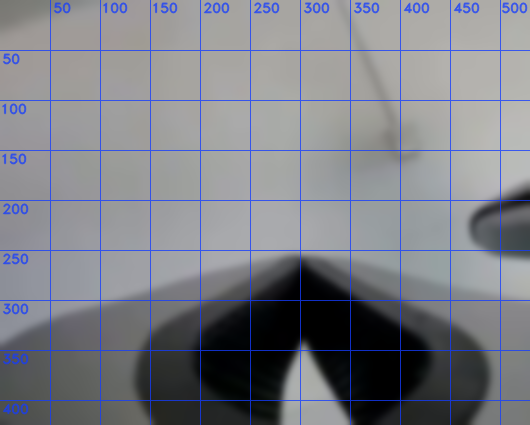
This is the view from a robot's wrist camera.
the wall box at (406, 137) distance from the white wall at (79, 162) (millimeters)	890
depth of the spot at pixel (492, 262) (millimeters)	724
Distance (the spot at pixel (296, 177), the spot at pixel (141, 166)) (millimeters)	400
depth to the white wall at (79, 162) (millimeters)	726
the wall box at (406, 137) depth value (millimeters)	715
